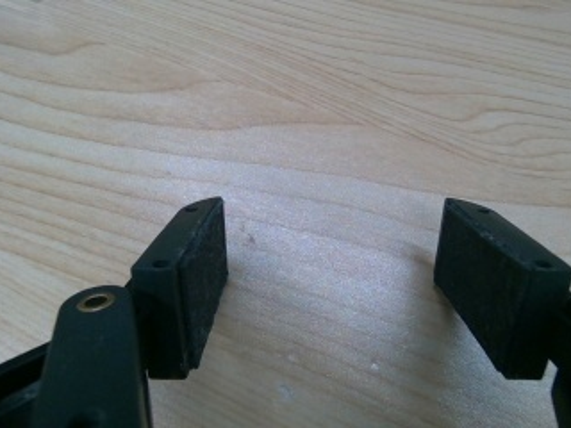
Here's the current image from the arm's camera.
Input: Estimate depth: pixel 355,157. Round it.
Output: 13 centimetres.
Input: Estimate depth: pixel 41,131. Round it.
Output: 14 centimetres.
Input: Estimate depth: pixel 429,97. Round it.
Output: 14 centimetres.
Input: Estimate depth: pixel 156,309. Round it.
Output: 7 centimetres.
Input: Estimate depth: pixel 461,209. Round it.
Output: 9 centimetres.
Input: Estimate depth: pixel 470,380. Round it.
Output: 9 centimetres.
